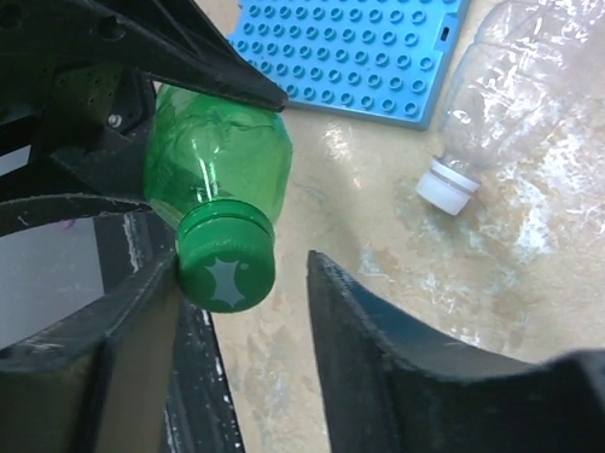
Lit by the same flash from equal distance, which of the green bottle at (217, 164) or the green cap at (226, 239) would block more of the light? Answer in JSON.
=> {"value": "the green bottle"}
If you wanted to hide one of these under the other, which would go on top, the green bottle at (217, 164) or the green cap at (226, 239)? Answer in JSON.
=> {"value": "the green bottle"}
